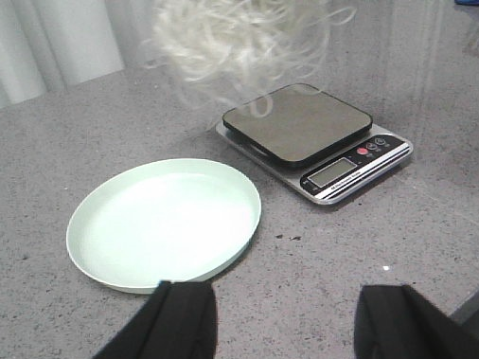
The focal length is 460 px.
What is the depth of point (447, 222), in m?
0.453
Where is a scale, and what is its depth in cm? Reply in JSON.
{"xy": [311, 137], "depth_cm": 51.0}
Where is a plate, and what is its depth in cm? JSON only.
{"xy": [166, 223], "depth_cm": 46.0}
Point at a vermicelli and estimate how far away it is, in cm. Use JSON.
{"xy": [236, 43], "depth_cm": 37.6}
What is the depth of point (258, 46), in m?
0.378
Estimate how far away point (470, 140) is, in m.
0.557
